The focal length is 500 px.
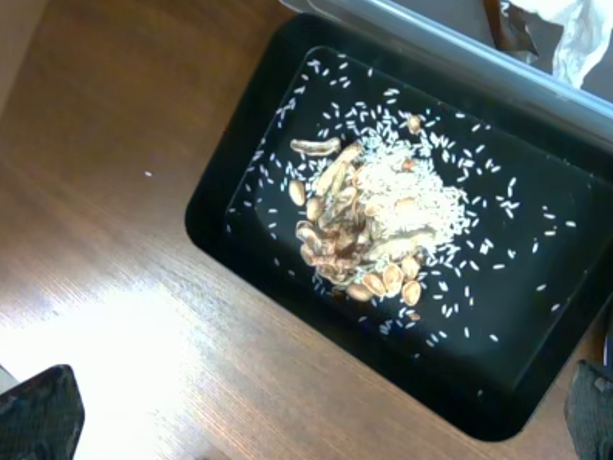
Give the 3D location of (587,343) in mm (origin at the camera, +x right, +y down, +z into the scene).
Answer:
(182, 73, 317)

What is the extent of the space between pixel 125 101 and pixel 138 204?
95 mm

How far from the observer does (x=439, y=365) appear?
350 mm

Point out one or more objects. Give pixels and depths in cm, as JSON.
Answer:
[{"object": "shallow black tray", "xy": [501, 394], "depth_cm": 33.4}]

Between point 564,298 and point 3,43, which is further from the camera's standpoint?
point 3,43

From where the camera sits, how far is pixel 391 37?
1.061ft

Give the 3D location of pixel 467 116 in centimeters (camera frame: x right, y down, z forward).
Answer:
(11.2, -7.9, 34.0)

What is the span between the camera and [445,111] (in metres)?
0.35

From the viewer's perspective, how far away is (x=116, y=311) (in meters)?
0.46

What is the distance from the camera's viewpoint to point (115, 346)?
18.22 inches

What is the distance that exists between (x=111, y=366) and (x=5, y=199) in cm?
20.6

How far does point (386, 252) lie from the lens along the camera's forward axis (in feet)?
1.18

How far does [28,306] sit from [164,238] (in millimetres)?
175

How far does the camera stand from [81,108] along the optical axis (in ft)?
1.56

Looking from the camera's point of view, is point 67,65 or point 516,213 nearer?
point 516,213

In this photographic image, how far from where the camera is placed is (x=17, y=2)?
1.540ft

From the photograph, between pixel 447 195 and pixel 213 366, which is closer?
pixel 447 195

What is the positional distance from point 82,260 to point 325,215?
9.71 inches
